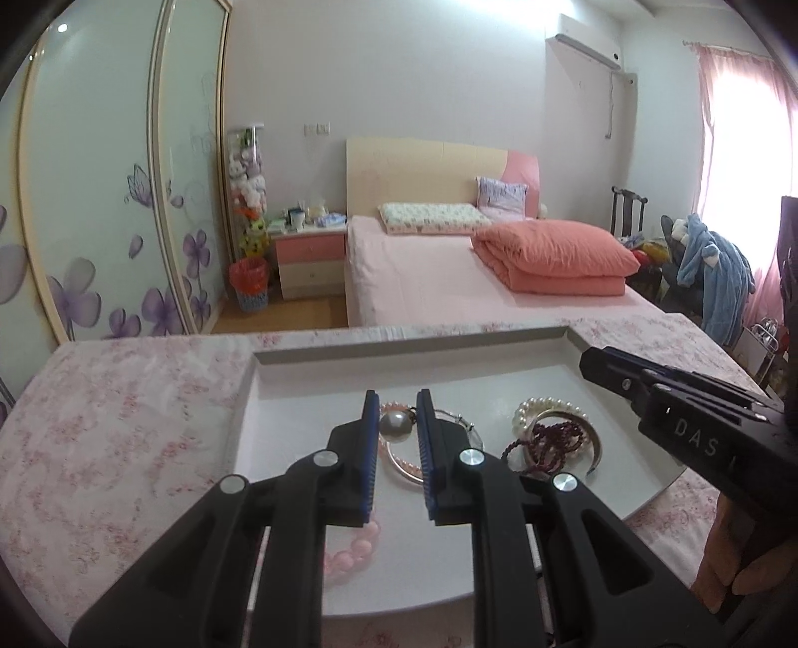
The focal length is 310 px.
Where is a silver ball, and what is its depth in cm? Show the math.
Pixel: (394, 423)
Endpoints: (396, 409), (396, 442)
Size in pixels = 442 - 409 = 33 px
Actual size ≈ 1.4 cm
Distance = focal length · actual size / size in pixels = 310 · 1.4 / 33 = 13.2 cm
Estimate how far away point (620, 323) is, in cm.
38.4
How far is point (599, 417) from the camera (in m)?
0.23
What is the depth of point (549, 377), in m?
0.28
